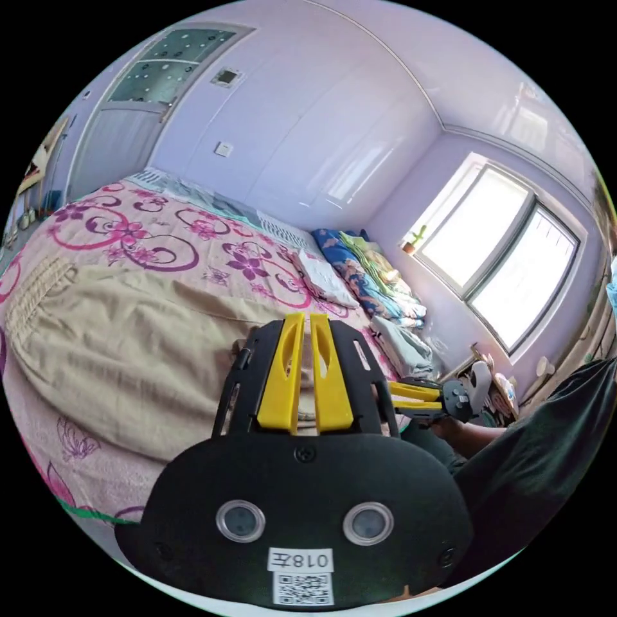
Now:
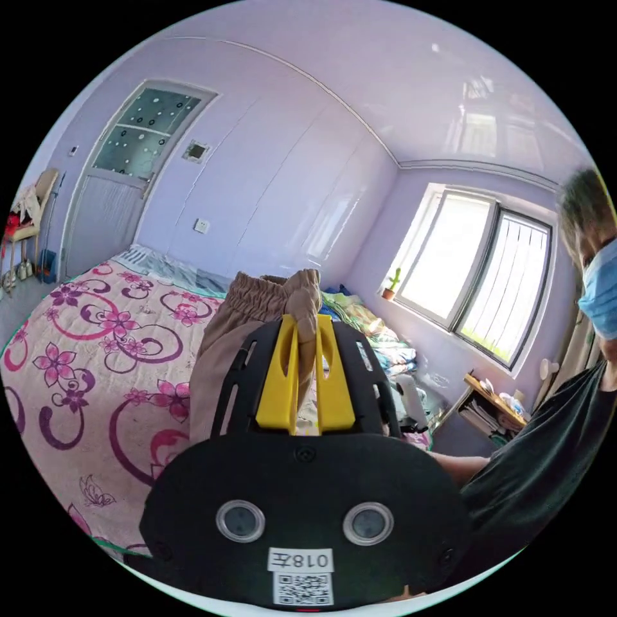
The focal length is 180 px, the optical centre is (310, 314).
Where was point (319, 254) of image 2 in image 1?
[342, 197]
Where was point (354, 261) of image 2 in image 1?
[378, 209]
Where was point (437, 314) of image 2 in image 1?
[454, 280]
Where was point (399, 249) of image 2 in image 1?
[428, 207]
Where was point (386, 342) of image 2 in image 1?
[401, 294]
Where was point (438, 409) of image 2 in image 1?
[437, 371]
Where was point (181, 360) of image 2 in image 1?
[196, 271]
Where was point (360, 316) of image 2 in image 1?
[378, 263]
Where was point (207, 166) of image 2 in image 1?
[237, 92]
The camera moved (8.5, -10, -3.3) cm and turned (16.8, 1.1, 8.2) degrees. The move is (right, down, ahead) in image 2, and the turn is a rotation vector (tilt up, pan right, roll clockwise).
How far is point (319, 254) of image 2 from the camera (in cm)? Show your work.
In image 1: (342, 197)
Lens distortion: too large to triangulate
Depth ≈ 217.0 cm
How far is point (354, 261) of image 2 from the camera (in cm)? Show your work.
In image 1: (378, 209)
Lens distortion: too large to triangulate
Depth ≈ 246.1 cm
